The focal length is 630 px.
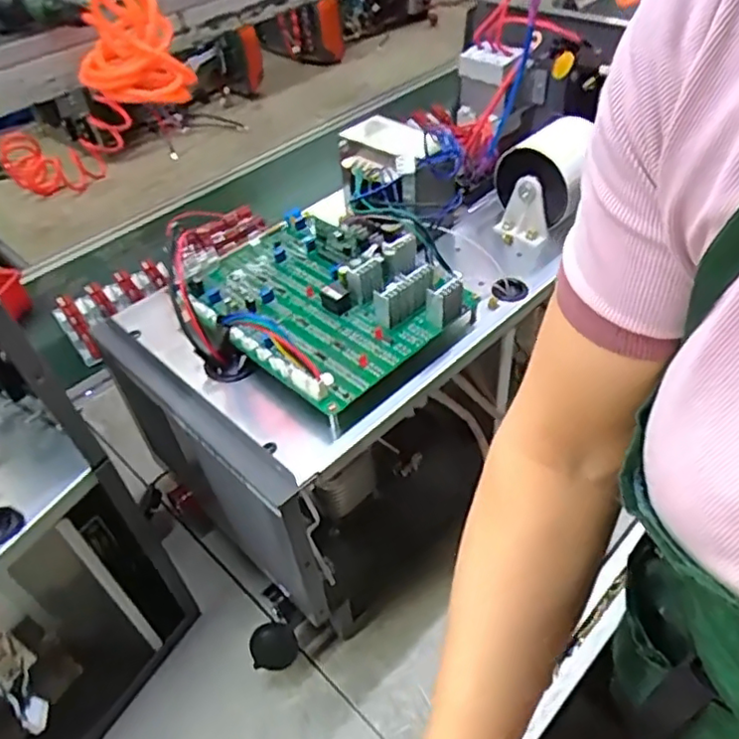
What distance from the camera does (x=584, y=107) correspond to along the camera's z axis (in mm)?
634

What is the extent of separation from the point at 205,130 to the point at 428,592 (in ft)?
3.53

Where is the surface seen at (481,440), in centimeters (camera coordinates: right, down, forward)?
(10.7, 6.8, 60.2)

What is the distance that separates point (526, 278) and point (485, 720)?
1.149ft

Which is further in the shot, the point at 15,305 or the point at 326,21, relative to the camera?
the point at 326,21

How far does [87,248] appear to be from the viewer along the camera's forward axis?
3.566 ft

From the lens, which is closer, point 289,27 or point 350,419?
point 350,419

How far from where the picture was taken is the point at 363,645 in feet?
1.90

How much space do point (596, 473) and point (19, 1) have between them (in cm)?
72.5

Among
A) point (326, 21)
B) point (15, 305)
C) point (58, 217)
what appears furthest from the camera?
point (326, 21)

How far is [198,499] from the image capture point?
651mm

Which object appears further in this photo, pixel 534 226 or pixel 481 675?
pixel 534 226

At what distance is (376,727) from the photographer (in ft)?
1.75

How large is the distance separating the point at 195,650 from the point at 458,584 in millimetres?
337

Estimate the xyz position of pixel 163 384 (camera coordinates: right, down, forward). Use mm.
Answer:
(-157, 12, 479)

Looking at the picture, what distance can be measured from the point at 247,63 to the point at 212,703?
1.37 meters

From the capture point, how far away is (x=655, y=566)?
16.59 inches

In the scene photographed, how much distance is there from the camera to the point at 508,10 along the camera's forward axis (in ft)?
2.04

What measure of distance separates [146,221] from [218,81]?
1.717ft

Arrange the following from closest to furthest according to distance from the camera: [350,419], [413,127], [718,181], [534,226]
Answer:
[718,181] → [350,419] → [534,226] → [413,127]

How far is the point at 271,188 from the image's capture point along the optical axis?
1.24 meters

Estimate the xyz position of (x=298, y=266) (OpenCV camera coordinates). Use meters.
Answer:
(-0.061, -0.089, 0.546)

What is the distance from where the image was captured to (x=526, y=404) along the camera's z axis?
1.150 feet
